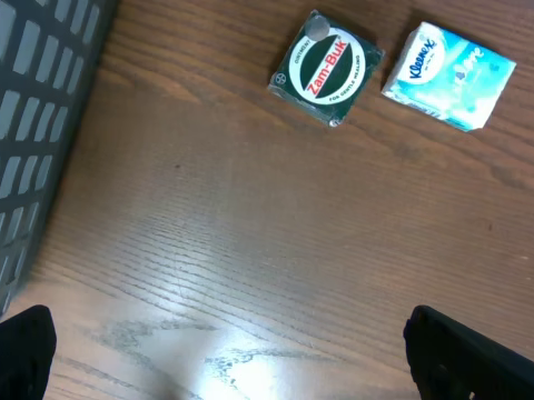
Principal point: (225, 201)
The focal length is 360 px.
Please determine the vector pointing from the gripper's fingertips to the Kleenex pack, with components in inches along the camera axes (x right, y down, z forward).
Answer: (6.4, -4.8, 6.4)
